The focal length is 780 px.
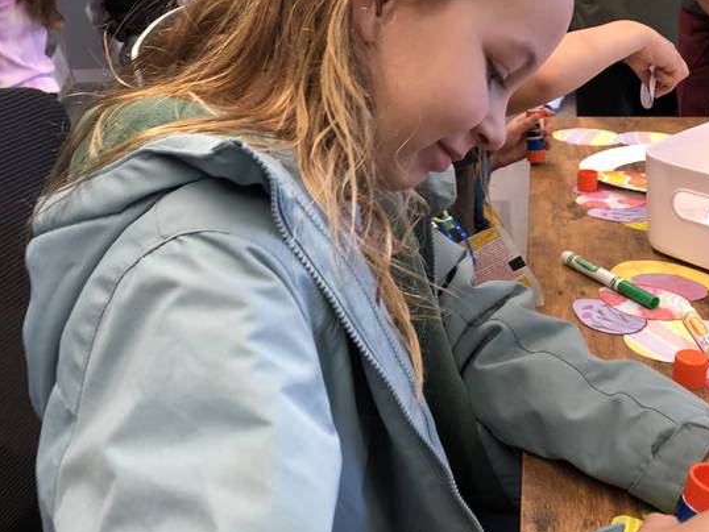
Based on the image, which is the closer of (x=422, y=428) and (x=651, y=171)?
(x=422, y=428)

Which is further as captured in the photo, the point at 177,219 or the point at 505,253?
the point at 505,253

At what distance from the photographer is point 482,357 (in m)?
0.75

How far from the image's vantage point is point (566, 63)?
1.12 m

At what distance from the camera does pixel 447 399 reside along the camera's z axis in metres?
0.71

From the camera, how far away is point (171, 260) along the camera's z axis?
430 mm

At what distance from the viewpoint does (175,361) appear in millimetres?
401

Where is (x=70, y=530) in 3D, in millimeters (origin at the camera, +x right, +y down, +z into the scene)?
(-144, 134, 403)

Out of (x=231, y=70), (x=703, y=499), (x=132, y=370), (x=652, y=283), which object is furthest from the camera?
(x=652, y=283)

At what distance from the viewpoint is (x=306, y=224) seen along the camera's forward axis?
0.49 meters

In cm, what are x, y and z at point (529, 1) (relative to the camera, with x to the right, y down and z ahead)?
(14, -21, 60)

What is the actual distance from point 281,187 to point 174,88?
0.20 meters

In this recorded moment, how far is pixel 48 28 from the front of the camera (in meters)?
2.56

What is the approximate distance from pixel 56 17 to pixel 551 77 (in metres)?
2.02

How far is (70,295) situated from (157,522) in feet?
0.51

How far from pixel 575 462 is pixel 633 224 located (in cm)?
50

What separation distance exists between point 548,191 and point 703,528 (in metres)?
0.71

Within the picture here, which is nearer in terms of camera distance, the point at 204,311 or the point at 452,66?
the point at 204,311

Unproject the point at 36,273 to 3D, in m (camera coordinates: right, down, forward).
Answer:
(-0.20, 0.00, 0.49)

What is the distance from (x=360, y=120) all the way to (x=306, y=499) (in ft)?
0.96

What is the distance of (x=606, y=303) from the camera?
82 cm

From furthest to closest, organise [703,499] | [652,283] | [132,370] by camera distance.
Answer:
[652,283] → [703,499] → [132,370]

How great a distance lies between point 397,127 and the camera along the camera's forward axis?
0.61 meters
